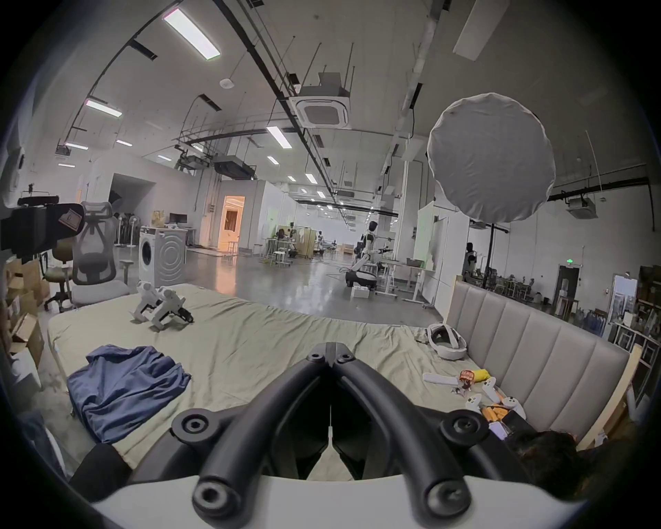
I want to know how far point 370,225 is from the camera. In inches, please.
Somewhere near 173.2 in.

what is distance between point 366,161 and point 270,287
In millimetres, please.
It comes to 6647 mm.

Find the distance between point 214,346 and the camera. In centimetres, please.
Looks like 63.4 cm.

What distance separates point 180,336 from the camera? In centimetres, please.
62.0 cm from the camera.

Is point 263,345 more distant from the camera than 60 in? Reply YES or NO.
NO.

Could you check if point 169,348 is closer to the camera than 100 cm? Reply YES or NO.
YES.

